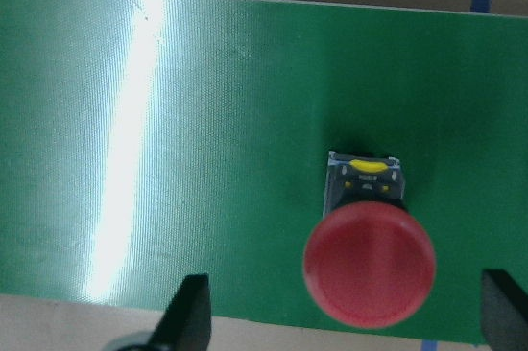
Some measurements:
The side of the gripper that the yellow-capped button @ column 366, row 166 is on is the right.
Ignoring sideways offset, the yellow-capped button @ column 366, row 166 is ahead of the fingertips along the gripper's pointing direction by 1.0 in.
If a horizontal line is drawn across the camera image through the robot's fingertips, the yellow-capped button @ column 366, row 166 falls above it.
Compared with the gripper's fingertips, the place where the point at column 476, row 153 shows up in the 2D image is higher.
